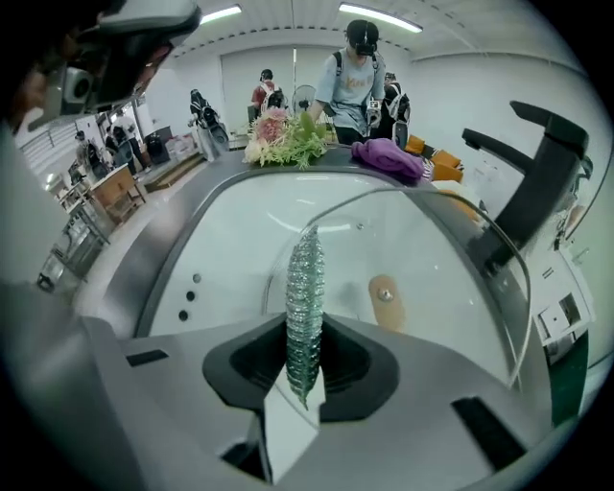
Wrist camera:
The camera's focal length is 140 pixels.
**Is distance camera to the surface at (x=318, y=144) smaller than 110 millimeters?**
Nope

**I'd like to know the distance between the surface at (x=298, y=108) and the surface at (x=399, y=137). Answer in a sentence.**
Between the surface at (x=298, y=108) and the surface at (x=399, y=137), the distance is 2161 millimeters.

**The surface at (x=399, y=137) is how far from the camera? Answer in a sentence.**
From the lens, the surface at (x=399, y=137) is about 1687 millimeters away.

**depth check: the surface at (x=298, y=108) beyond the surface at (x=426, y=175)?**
Yep

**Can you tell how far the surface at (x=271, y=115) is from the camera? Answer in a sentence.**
As far as I can tell, the surface at (x=271, y=115) is 201 millimeters from the camera.

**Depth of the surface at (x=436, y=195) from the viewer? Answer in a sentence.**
The z-distance from the camera to the surface at (x=436, y=195) is 211 millimeters.

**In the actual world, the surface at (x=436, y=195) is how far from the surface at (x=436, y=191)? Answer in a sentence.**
Measured in 3D, the distance from the surface at (x=436, y=195) to the surface at (x=436, y=191) is 15 millimeters.

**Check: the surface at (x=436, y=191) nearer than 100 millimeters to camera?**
Nope

